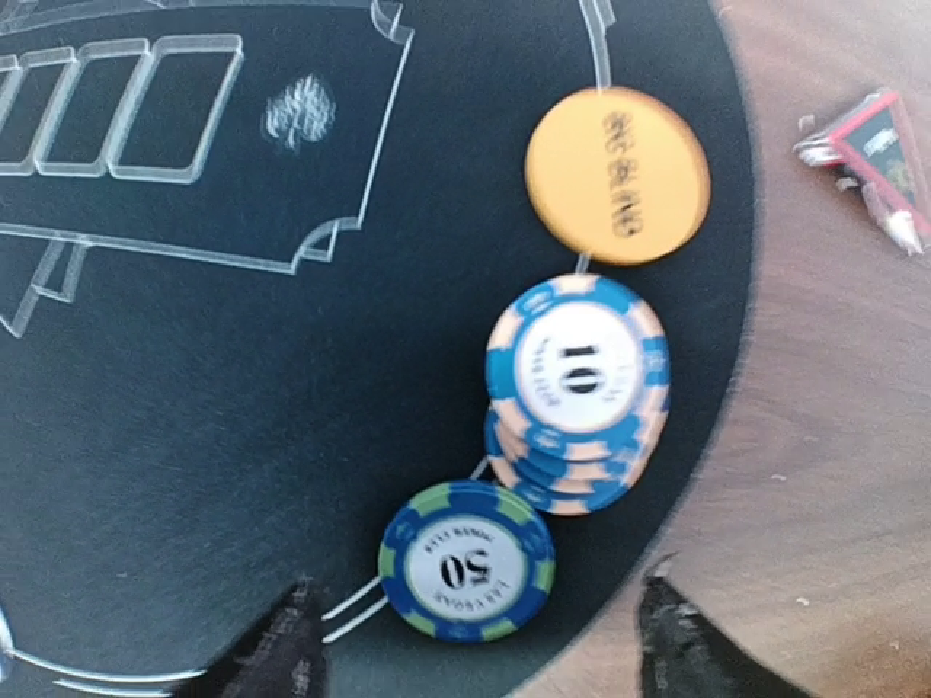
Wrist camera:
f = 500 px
the orange big-blind disc at pixel (x=616, y=167) distance (gripper tips): 0.110 m.
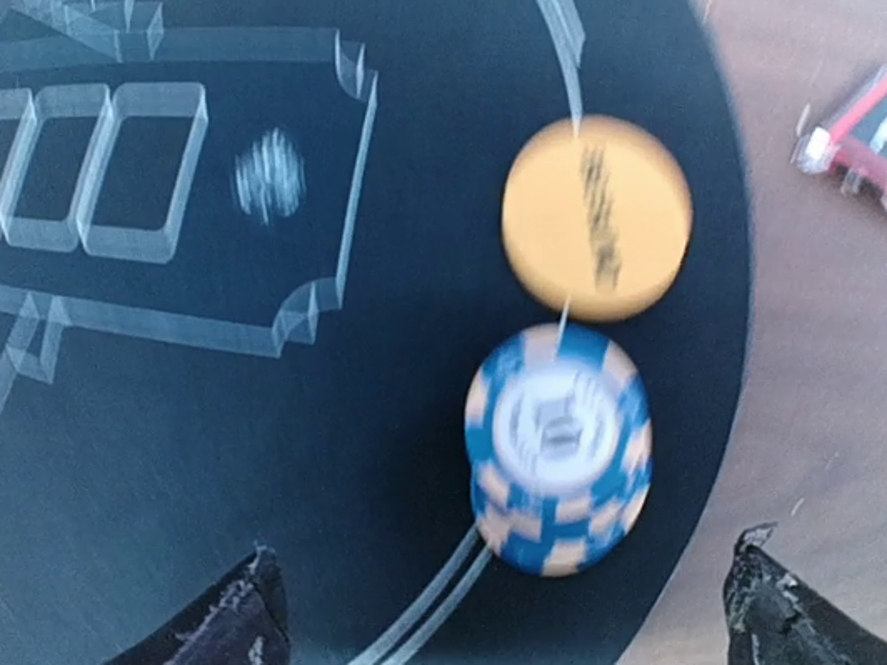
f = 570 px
the blue-and-white striped poker chip at pixel (x=557, y=405) distance (gripper tips): 0.043 m.
